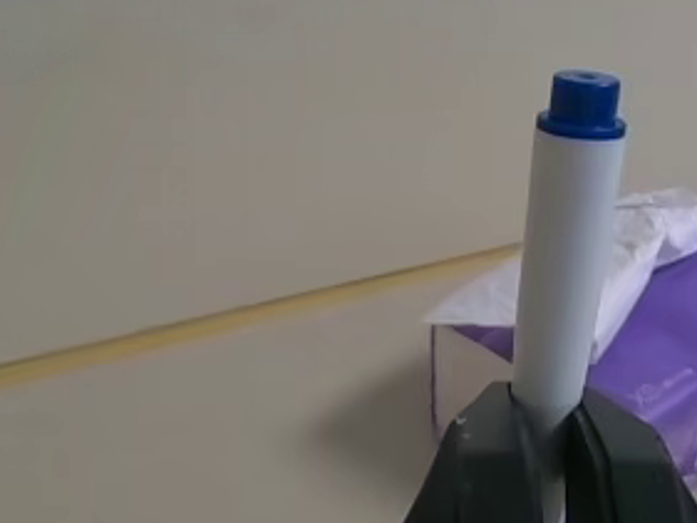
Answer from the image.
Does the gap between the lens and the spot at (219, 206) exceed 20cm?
Yep
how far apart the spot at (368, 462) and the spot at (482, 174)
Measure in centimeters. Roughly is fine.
Best guess: 25cm.
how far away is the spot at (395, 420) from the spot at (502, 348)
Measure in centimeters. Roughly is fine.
Somewhere around 7cm.
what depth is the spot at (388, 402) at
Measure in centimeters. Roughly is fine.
The camera is 39cm from the spot at (388, 402).
